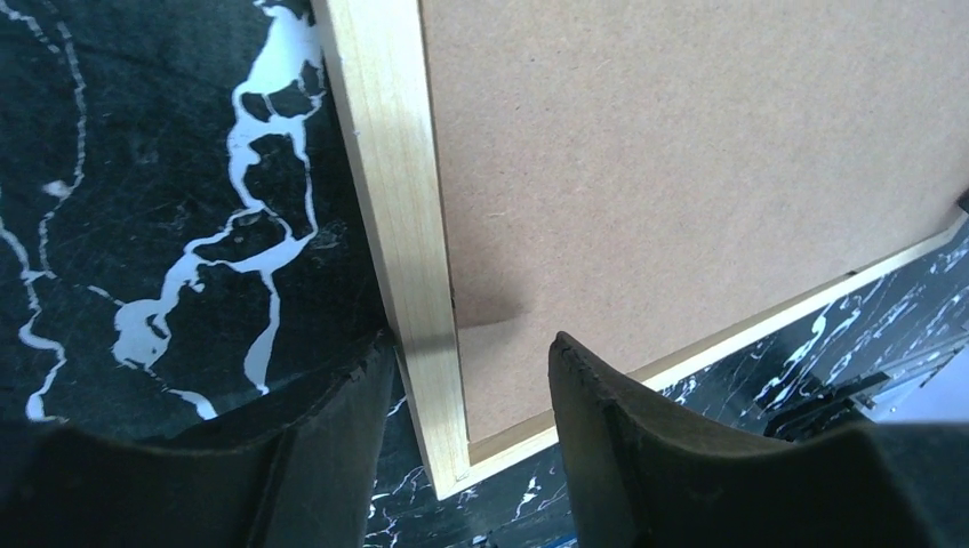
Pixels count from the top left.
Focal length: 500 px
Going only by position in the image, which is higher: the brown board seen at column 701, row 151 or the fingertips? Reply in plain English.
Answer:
The brown board seen at column 701, row 151 is higher in the image.
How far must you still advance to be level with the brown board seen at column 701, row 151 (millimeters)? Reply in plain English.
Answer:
Projected onto the approach axis, the distance from the fingertips to the brown board seen at column 701, row 151 comes to 46 millimeters.
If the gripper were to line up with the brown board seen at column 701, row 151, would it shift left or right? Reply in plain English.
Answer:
To line up with the brown board seen at column 701, row 151, the gripper must shift right.
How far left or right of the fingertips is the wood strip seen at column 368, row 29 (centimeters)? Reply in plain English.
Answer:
For the fingers to line up with the wood strip seen at column 368, row 29, the hand should shift 1.7 centimeters to the left.
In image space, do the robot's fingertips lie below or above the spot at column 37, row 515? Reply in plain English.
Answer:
The robot's fingertips appear above the spot at column 37, row 515 in the image.
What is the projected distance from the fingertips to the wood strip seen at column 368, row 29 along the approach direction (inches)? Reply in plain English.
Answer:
The forward distance from the fingertips along the approach axis to the wood strip seen at column 368, row 29 is 0.4 inches.
